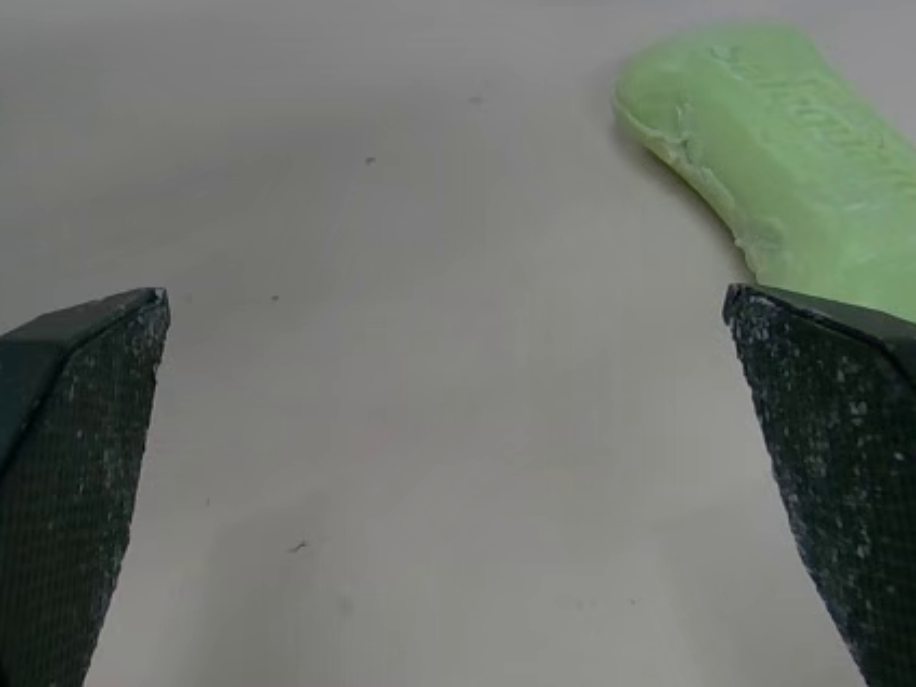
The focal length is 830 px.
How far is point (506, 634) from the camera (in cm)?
12.1
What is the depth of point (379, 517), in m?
0.133
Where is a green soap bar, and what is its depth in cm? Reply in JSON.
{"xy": [837, 210], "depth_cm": 15.4}
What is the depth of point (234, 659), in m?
0.118
